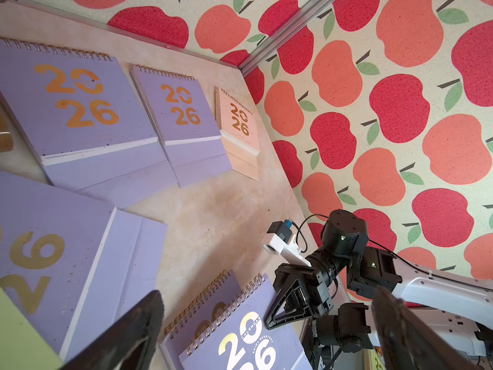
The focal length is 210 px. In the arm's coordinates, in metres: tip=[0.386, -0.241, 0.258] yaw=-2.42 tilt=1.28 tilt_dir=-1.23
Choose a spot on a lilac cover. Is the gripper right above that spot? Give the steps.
Lilac cover: at (47, 127)
Spot straight below the gripper: (87, 321)
Gap right in the picture ~ -0.116 m
Gap up in the picture ~ 0.168 m
Picture right, in the arm's axes = (cos(yaw), sin(yaw)) = (cos(-2.42), sin(-2.42)) = (-0.751, -0.661)
Picture up, in the arm's axes = (-sin(yaw), cos(yaw)) = (0.661, -0.751)
Move = gap right * picture right + gap up * picture up = -0.116 * (-0.751, -0.661) + 0.168 * (0.661, -0.751) = (0.198, -0.049) m
New position = tip + move = (0.386, -0.241) + (0.198, -0.049) = (0.584, -0.290) m
Length of the move = sqrt(0.198**2 + (-0.049)**2) = 0.204 m
Lined up (within 0.02 m)? 0.204 >= 0.02, so no
